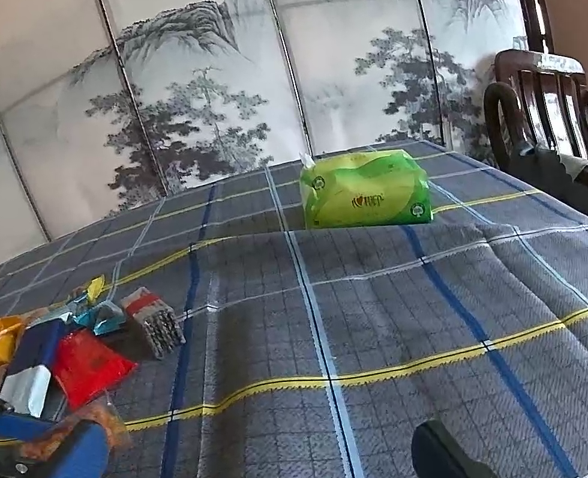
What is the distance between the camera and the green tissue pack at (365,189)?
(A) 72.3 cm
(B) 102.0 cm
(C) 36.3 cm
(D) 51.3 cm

C

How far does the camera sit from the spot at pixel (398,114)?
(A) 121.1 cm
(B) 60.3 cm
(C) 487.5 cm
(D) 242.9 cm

A

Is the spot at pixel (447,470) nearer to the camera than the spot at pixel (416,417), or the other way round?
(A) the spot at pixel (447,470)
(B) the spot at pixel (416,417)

A

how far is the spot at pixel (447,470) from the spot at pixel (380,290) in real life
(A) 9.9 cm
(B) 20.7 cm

B

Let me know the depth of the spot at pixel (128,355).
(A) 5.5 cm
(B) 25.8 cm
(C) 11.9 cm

B

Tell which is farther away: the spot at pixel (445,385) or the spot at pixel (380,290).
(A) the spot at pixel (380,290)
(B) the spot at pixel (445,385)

A

